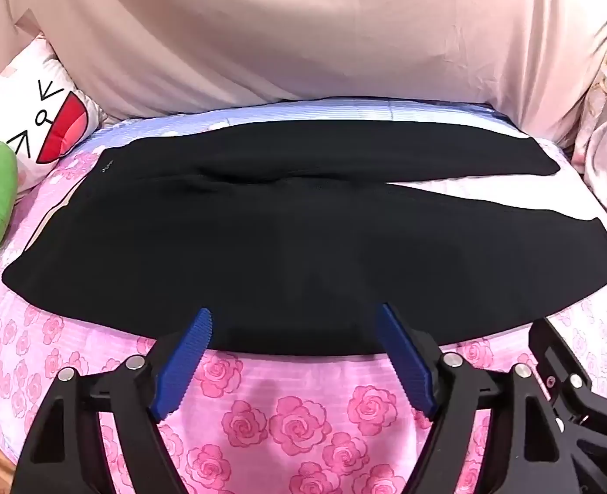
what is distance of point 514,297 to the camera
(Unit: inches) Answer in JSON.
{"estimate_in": 7.5}
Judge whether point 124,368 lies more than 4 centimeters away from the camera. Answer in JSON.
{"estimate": true}
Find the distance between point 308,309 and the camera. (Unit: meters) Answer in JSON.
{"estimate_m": 0.195}
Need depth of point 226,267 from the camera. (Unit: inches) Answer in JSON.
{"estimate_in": 8.7}
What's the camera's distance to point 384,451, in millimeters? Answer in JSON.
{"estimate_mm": 128}
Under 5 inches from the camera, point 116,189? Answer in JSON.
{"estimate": false}
